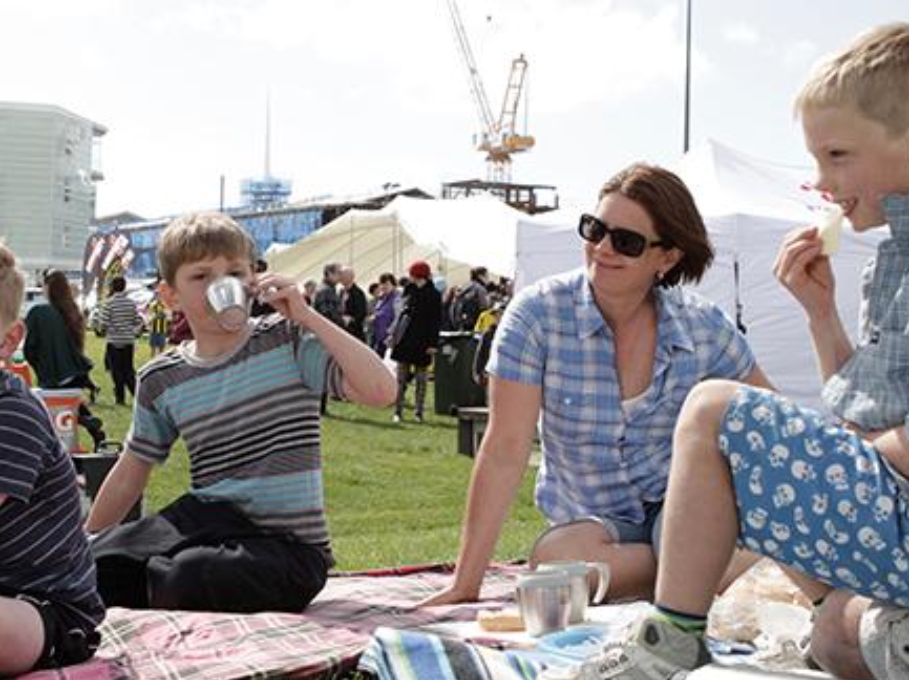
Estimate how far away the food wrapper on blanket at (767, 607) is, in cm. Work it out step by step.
Endpoints: (762, 560), (762, 665)
Real span ≈ 28.3 cm
Span in the image = 665 - 560 = 105 px
Focal length ≈ 1490 px
Distance from the camera = focal length * real span / span in the image = 1490 * 28.3 / 105 = 401.6 cm
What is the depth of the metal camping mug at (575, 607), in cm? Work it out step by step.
Endpoints: (537, 570), (609, 570)
Real span ≈ 19.2 cm
Span in the image = 609 - 537 = 72 px
Distance from the camera = focal length * real span / span in the image = 1490 * 19.2 / 72 = 397.3 cm
